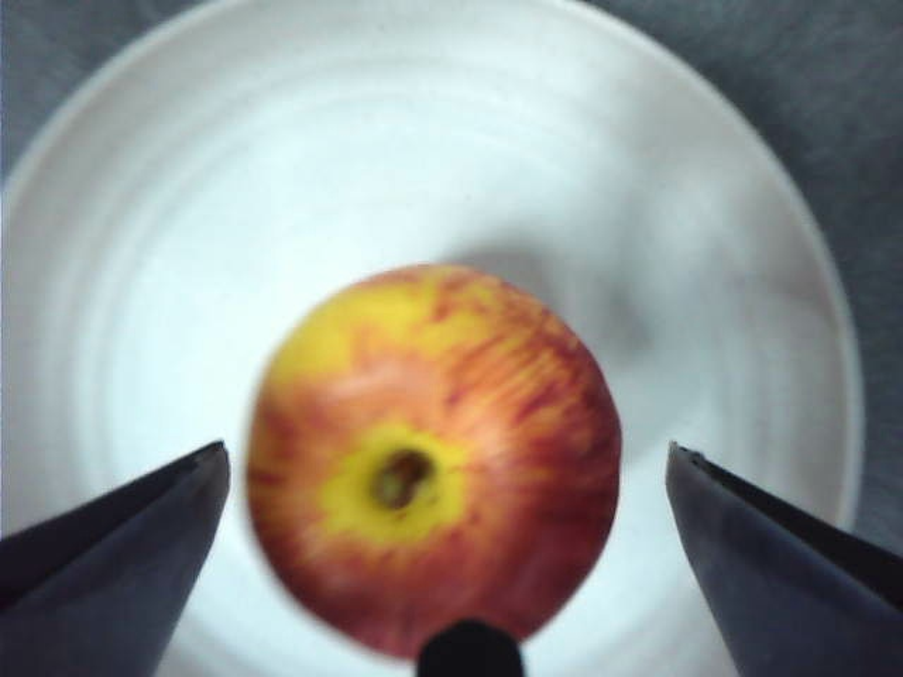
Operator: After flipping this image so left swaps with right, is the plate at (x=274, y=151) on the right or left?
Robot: right
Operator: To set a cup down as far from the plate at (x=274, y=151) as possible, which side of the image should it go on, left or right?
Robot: right
